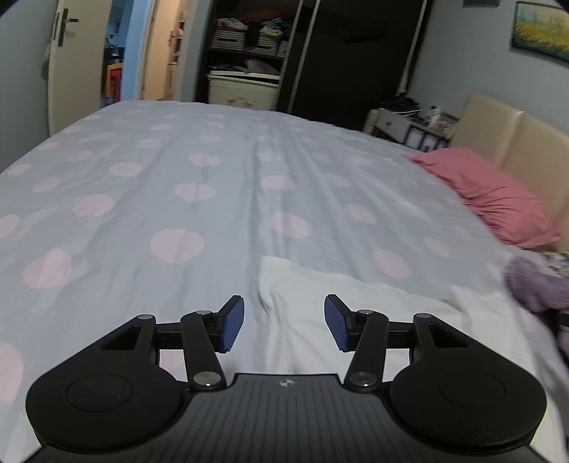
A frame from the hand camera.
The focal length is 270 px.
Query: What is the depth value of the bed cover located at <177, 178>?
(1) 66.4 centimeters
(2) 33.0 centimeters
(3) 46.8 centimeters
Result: 3
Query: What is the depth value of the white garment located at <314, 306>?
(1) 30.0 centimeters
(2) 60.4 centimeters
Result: 1
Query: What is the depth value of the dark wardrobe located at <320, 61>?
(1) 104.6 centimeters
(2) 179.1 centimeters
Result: 2
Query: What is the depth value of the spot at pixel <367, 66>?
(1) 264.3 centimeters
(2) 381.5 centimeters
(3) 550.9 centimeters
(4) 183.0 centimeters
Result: 4
